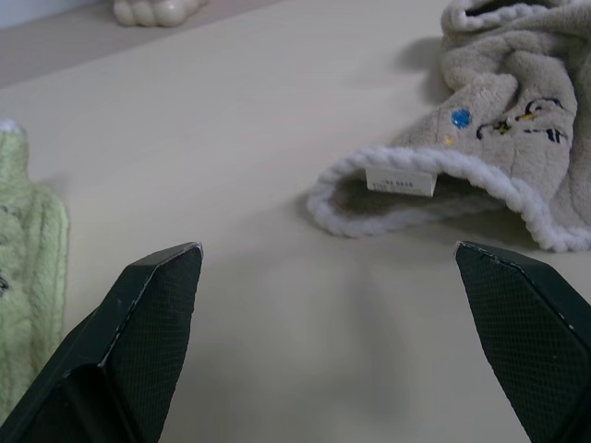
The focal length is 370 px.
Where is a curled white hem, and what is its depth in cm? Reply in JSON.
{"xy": [471, 167], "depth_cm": 13.3}
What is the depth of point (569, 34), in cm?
19.0
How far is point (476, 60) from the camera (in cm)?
21.6
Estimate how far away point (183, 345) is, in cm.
8.4
